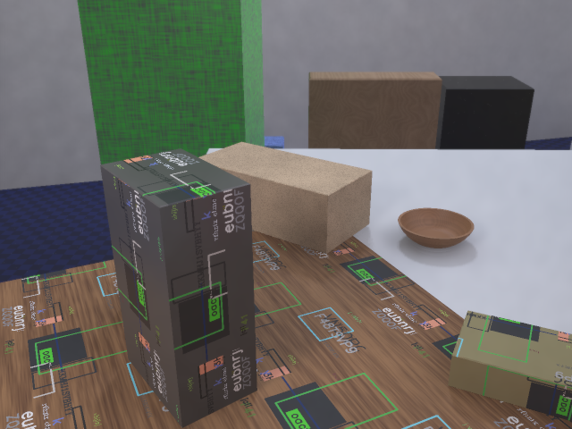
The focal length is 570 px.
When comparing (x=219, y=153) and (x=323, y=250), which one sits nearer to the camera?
(x=323, y=250)

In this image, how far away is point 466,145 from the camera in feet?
7.999

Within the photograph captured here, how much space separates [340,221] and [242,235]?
11.37 inches

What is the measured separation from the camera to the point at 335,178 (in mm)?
670

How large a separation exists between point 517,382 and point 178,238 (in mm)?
269

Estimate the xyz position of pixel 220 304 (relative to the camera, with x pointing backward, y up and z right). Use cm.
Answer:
(-39.3, -6.2, -4.5)

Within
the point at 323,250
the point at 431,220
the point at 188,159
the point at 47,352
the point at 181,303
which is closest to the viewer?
the point at 181,303

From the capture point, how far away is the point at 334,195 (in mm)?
634

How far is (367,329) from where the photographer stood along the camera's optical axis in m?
0.519

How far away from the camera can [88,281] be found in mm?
600

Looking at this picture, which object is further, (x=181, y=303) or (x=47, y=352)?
(x=47, y=352)

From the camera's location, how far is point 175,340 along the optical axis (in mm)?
380

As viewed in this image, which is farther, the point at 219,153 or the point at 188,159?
the point at 219,153

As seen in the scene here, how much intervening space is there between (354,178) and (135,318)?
32.9 cm

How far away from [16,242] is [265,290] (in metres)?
2.429

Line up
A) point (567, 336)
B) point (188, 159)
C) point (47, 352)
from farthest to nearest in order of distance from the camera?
point (47, 352)
point (567, 336)
point (188, 159)

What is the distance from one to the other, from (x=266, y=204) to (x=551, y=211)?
38.8 cm

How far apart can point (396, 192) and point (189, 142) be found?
0.780m

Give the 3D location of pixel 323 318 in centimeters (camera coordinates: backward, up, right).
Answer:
(-53.5, -9.7, 3.5)

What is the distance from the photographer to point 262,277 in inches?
23.82

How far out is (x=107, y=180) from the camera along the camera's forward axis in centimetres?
40.6

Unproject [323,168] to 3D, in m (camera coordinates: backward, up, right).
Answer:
(-0.702, 0.057, 0.046)

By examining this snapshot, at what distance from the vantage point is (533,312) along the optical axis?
54.7 cm
